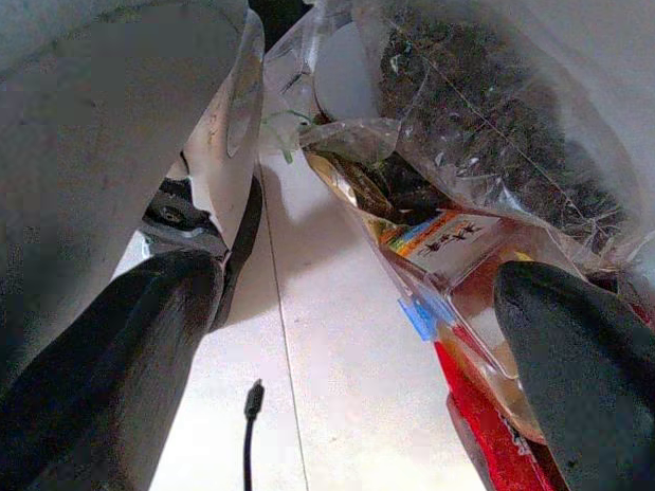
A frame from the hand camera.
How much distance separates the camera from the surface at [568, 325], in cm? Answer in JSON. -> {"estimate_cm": 7.6}
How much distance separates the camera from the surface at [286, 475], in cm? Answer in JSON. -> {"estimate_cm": 58.8}
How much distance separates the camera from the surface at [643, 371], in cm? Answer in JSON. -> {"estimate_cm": 6.2}
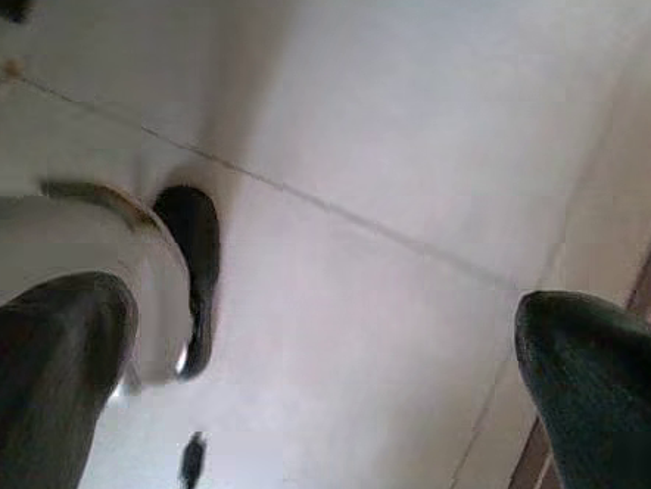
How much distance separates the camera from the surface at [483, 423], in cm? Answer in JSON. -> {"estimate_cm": 64.3}
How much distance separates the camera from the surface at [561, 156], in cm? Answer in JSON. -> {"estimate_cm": 63.8}
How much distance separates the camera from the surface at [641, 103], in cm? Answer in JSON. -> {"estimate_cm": 64.8}
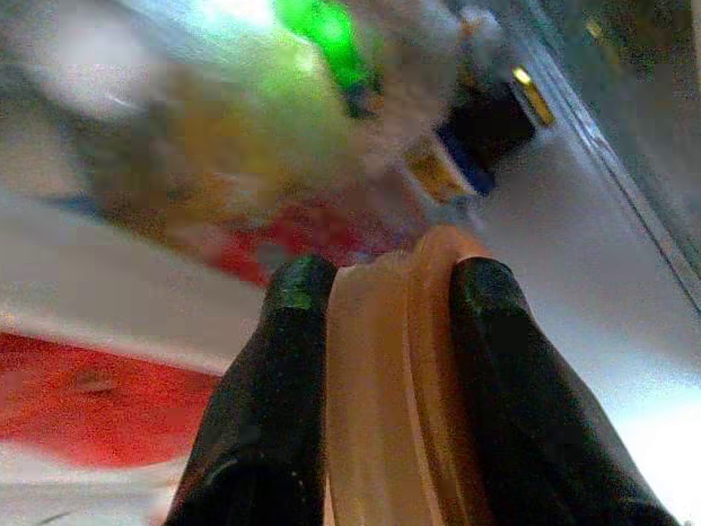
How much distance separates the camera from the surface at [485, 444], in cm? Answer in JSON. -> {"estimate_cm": 6.3}
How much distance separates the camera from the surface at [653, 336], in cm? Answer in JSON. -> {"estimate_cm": 35.3}
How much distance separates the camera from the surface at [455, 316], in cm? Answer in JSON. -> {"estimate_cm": 8.2}
